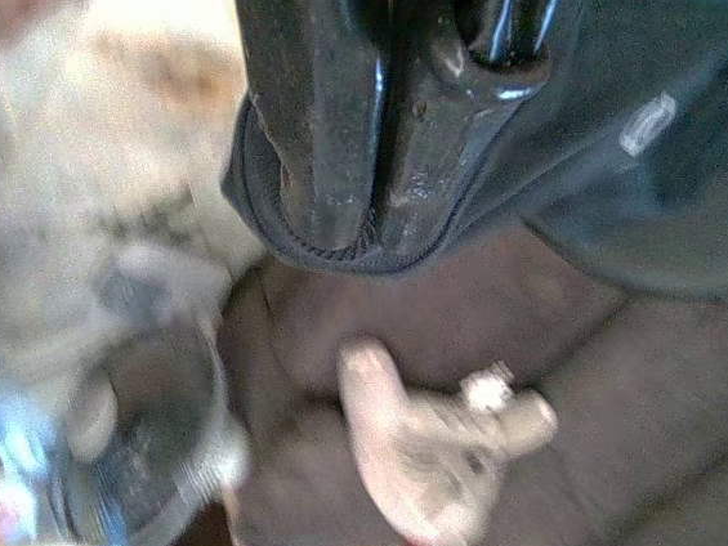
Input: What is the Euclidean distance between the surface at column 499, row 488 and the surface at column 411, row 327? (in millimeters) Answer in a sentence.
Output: The vector from the surface at column 499, row 488 to the surface at column 411, row 327 has a length of 480 mm.
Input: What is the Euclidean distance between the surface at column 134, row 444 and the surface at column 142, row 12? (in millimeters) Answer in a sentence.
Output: The vector from the surface at column 134, row 444 to the surface at column 142, row 12 has a length of 657 mm.
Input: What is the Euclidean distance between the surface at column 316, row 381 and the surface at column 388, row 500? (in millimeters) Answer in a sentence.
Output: The vector from the surface at column 316, row 381 to the surface at column 388, row 500 has a length of 212 mm.
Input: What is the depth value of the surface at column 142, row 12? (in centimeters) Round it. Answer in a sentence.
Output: The distance from the camera to the surface at column 142, row 12 is 77 cm.
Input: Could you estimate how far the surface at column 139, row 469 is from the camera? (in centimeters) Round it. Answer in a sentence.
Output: The surface at column 139, row 469 lies at roughly 78 cm from the camera.
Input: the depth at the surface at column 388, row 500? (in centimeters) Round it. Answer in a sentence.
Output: Along the camera's viewing axis, the surface at column 388, row 500 is 79 cm out.
